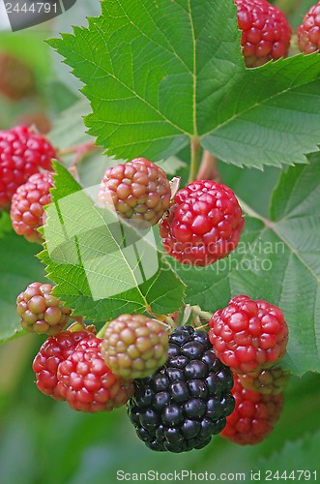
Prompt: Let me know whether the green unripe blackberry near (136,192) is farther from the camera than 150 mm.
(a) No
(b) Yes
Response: (b) Yes

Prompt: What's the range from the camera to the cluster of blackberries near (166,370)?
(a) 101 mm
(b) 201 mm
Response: (b) 201 mm

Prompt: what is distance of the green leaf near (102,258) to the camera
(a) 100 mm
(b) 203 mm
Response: (b) 203 mm

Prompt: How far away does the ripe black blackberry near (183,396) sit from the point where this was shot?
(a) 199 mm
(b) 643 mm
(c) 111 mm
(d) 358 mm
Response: (a) 199 mm

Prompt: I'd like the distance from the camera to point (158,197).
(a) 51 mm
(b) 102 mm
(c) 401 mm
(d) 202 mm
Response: (d) 202 mm

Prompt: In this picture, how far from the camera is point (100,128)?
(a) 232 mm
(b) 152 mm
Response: (a) 232 mm

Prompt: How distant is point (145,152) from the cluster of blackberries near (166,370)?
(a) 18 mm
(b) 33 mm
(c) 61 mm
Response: (c) 61 mm

